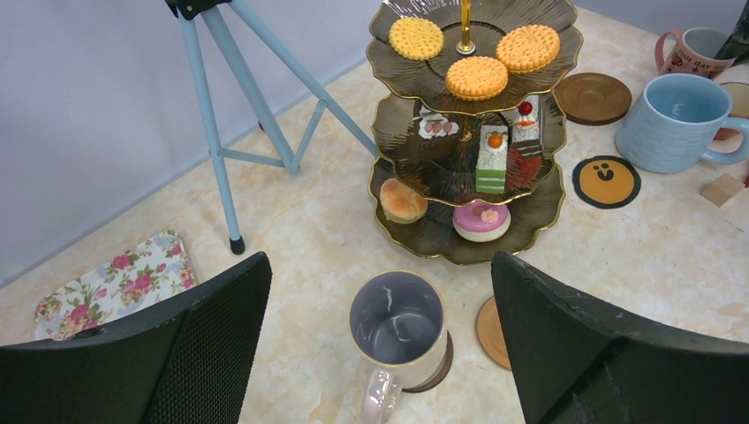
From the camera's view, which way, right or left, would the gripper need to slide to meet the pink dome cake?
right

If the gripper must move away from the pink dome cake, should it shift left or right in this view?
left

